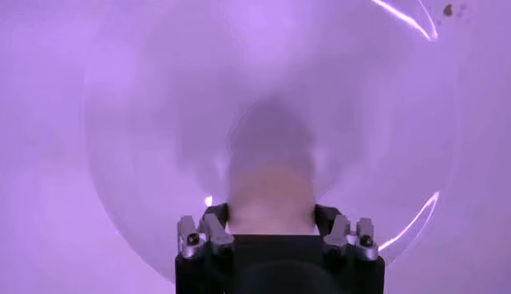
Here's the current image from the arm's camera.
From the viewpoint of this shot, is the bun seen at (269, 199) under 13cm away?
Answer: No.
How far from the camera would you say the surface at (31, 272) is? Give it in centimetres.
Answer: 25.0cm.
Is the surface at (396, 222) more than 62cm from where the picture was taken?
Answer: No.
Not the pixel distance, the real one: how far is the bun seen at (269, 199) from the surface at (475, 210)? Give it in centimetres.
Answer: 20.8cm.
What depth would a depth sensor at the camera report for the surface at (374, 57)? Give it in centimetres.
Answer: 23.9cm.
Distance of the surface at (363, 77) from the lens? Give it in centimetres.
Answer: 24.3cm.
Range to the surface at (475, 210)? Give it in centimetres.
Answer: 25.9cm.
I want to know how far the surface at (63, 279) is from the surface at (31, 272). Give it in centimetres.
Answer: 3.0cm.
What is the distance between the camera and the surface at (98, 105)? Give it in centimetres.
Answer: 22.5cm.
